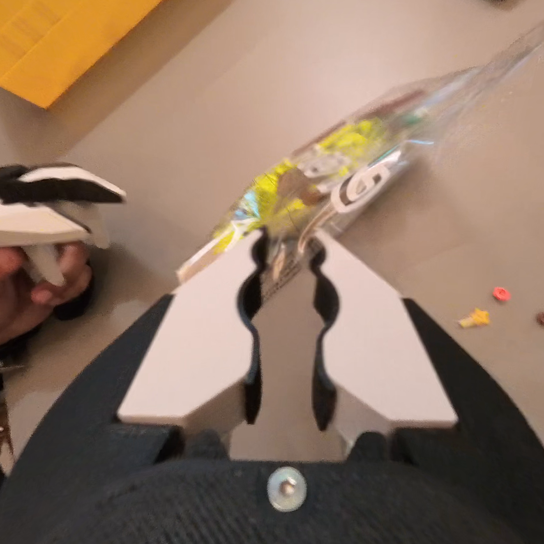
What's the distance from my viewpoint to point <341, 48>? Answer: About 269 mm
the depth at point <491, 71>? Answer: About 224 mm
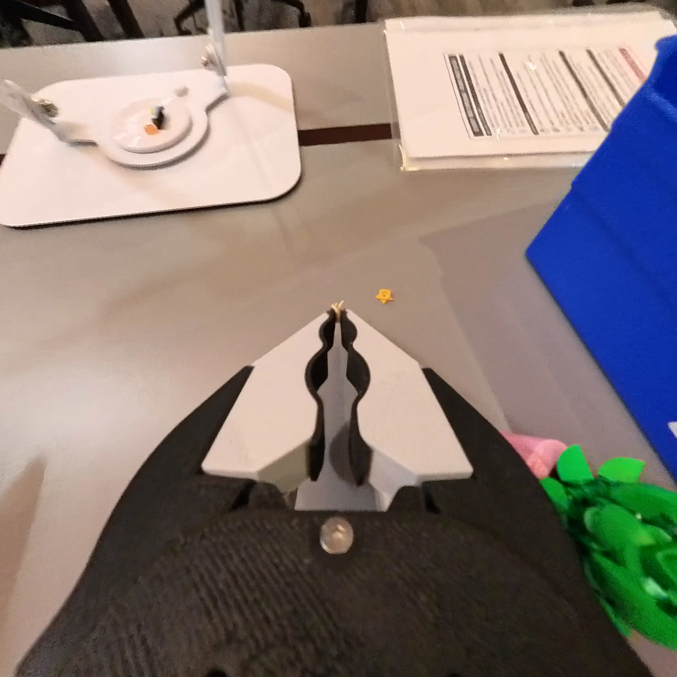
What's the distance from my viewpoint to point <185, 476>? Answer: About 63 mm
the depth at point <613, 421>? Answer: About 149 mm
